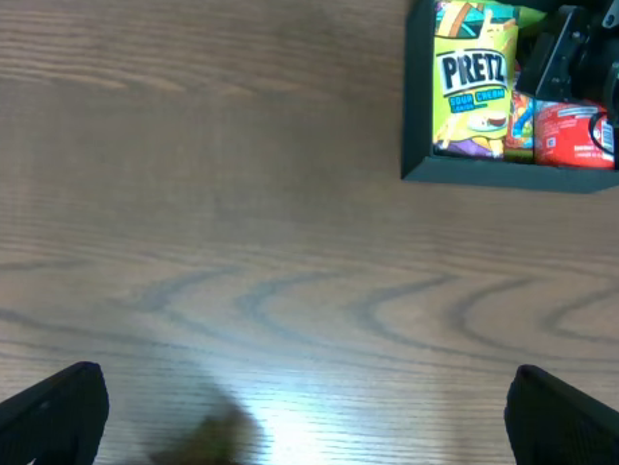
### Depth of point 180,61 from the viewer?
Approximately 18.1 inches.

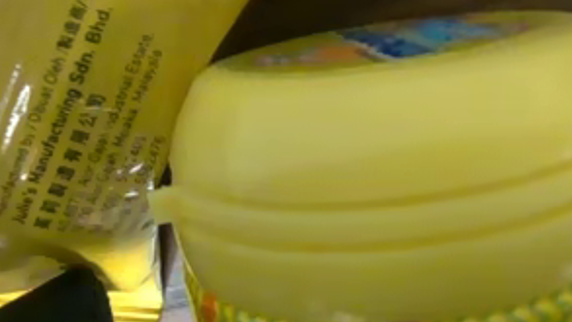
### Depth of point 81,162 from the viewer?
Approximately 3.4 inches.

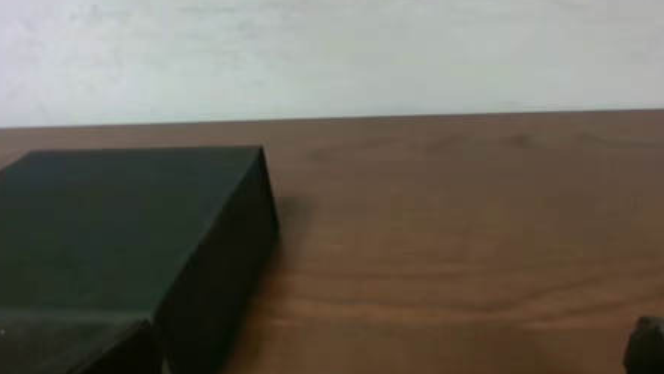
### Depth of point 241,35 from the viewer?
Approximately 24.0 inches.

